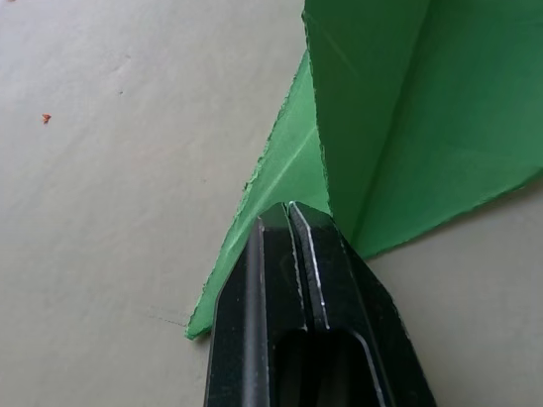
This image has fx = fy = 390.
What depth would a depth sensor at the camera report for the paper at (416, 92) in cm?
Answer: Looking through the camera, the paper at (416, 92) is about 11.6 centimetres away.
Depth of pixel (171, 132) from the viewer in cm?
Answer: From the look of it, pixel (171, 132) is 12.7 centimetres from the camera.
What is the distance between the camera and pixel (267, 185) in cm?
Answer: Pixel (267, 185) appears at a camera distance of 11.4 centimetres.
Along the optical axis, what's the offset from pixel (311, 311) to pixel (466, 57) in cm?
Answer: From the camera, pixel (466, 57) is more distant than pixel (311, 311) by 5.5 centimetres.
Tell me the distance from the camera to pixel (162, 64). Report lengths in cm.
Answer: Pixel (162, 64) sits 13.7 centimetres from the camera.
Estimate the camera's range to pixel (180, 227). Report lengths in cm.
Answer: Pixel (180, 227) sits 11.4 centimetres from the camera.
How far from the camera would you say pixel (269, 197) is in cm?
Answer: The range from the camera to pixel (269, 197) is 11.2 centimetres.
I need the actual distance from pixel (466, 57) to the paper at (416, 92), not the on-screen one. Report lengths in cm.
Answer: Going straight from pixel (466, 57) to the paper at (416, 92) covers 1.9 centimetres.
